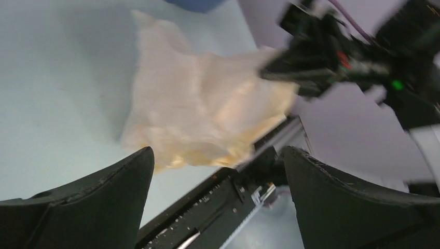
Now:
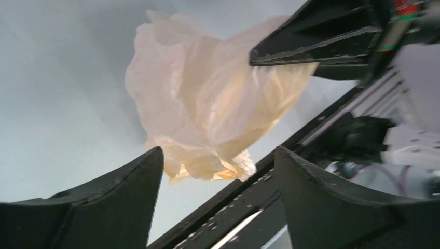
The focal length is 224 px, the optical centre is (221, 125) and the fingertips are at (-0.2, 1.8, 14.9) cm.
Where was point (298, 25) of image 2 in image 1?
[289, 58]
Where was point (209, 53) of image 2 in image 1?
[213, 66]
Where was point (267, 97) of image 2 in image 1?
[271, 102]
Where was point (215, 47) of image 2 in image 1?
[217, 62]
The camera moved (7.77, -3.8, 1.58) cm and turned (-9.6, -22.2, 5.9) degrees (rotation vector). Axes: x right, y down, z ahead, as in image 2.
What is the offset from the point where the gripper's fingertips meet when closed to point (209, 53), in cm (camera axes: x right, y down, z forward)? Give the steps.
Match in image 1: (213, 66)
Lens distortion: small
With the camera's turn undone = (213, 66) rotated by (9.6, 22.2, -5.9) degrees = (296, 15)
Shift in x = 296 − 209 = 87 px
Pixels from centre = 296 − 221 = 75 px
Depth = (focal length × move right − pixels from centre × move ahead) ÷ shift = (224 × 7.77 − 75 × 1.58) ÷ 87 = (1740.48 − 118.5) ÷ 87 = 1621.98 ÷ 87 = 18.6 cm
Right of the camera = (x − centre x) × depth ÷ focal length = (209 − 221) × 18.6 ÷ 224 = -1.0 cm
Down from the camera = (y − centre y) × depth ÷ focal length = (53 − 125) × 18.6 ÷ 224 = -6.0 cm
Offset = (right, down, depth) − fingertips = (-1.0, -6.0, 18.6) − (-0.2, 1.8, 14.9) = (-0.8, -7.8, 3.7) cm
If I closed now, would that point be between the fingertips? no
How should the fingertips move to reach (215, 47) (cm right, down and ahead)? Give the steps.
Match in image 1: (217, 62)
Lens distortion: small
With the camera's turn undone = (217, 62) rotated by (9.6, 22.2, -5.9) degrees = (301, 9)
Shift in x = 301 − 215 = 86 px
Pixels from centre = 301 − 221 = 80 px
Depth = (focal length × move right − pixels from centre × move ahead) ÷ shift = (224 × 7.77 − 80 × 1.58) ÷ 86 = (1740.48 − 126.4) ÷ 86 = 1614.08 ÷ 86 = 18.8 cm
Right of the camera = (x − centre x) × depth ÷ focal length = (215 − 221) × 18.8 ÷ 224 = -0.5 cm
Down from the camera = (y − centre y) × depth ÷ focal length = (47 − 125) × 18.8 ÷ 224 = -6.5 cm
Offset = (right, down, depth) − fingertips = (-0.5, -6.5, 18.8) − (-0.2, 1.8, 14.9) = (-0.3, -8.3, 3.9) cm
If I closed now, would that point be between the fingertips? no
